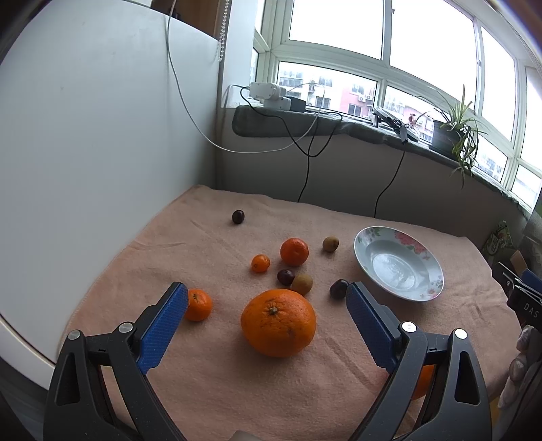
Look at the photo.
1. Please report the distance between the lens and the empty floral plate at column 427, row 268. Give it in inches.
About 11.2 in from the camera.
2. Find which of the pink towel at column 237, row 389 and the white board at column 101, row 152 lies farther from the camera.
The white board is further away.
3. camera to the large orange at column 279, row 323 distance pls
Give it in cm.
Depth: 17.0 cm.
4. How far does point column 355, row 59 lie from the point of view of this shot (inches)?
Looks like 33.4 in.
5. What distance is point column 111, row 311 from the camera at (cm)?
I'd say 18.7 cm.
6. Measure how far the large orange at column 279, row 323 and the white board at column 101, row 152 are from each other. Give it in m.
About 0.284 m, straight-line.
